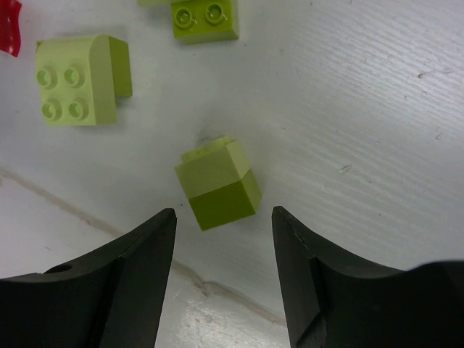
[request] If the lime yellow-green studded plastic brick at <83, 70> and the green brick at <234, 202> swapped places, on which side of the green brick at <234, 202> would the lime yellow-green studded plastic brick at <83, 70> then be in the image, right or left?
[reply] right
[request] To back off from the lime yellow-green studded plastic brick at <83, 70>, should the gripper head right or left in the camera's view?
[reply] right
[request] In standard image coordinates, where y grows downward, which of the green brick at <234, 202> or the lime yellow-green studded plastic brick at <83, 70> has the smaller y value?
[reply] the lime yellow-green studded plastic brick
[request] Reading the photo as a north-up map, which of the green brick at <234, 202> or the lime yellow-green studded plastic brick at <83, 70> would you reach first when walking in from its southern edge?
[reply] the green brick
